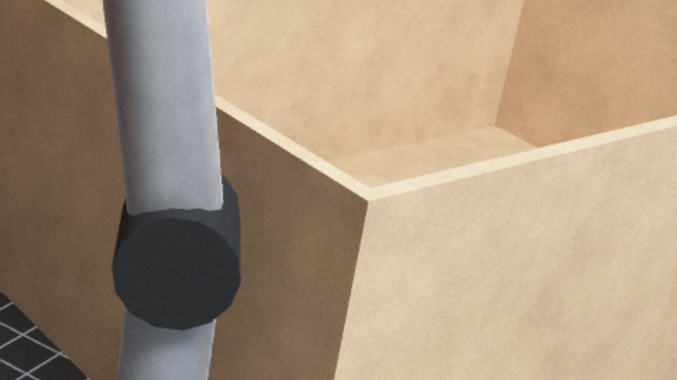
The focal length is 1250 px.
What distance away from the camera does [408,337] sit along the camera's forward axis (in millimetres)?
621

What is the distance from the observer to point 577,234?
686 mm

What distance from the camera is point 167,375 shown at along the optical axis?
0.553m

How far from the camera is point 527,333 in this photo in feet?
2.282

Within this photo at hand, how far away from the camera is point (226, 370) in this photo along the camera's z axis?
66.0 centimetres

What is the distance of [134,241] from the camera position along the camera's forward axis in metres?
0.513

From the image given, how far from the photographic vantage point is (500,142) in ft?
4.062

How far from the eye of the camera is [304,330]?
604mm

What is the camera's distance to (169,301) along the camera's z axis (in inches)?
20.72
